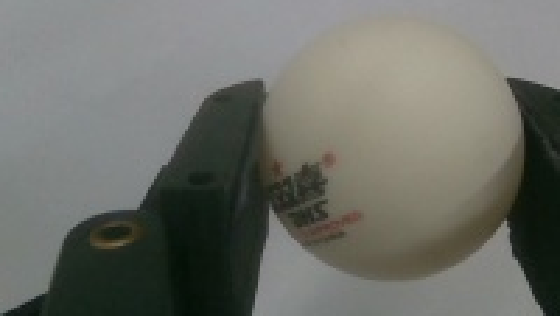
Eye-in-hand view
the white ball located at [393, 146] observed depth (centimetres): 7
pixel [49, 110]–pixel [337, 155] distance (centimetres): 15
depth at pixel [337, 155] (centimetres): 7
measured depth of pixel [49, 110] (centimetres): 20
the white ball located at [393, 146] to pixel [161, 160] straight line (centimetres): 14
